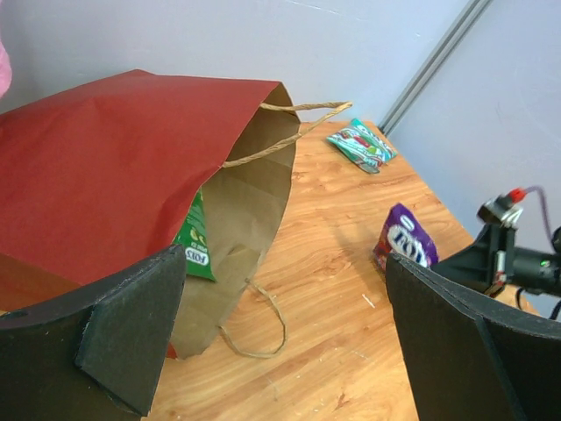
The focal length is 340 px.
Is it true that the green packet at 191,236 is anywhere but the left half of the image?
no
Suppose the green packet at 191,236 is moved to where the purple packet at 404,236 now sits. Which way does it go in the image, right or left?
right
A crop window starts centred on the image; to move it farther from the purple packet at 404,236, should it slide right or left?
left
